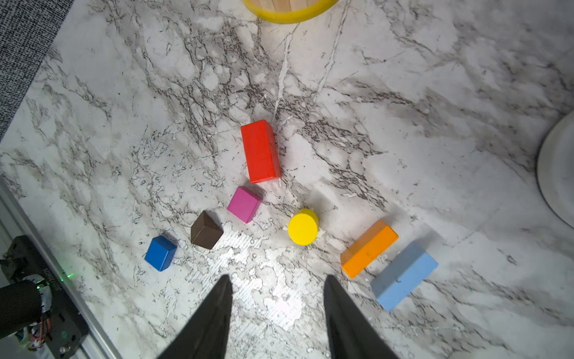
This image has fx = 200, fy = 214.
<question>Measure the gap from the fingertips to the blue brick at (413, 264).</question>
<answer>14.8 centimetres</answer>
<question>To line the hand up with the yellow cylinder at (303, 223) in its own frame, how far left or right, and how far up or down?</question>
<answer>2.6 centimetres to the right / 4.4 centimetres down</answer>
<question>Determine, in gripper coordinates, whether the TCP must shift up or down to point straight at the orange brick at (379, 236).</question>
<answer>down</answer>
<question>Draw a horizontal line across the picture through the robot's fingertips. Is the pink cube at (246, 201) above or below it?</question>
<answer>above</answer>
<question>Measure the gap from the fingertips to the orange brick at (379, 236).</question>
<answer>13.0 centimetres</answer>
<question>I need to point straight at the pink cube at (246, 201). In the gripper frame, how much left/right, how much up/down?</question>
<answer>3.6 centimetres to the left / 4.4 centimetres down</answer>
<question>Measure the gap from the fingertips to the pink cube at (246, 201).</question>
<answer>14.3 centimetres</answer>
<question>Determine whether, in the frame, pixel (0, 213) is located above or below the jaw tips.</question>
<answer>above</answer>
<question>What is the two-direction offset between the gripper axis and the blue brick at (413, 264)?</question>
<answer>12.0 centimetres to the right / 6.0 centimetres down</answer>
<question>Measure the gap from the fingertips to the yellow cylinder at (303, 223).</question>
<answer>10.8 centimetres</answer>
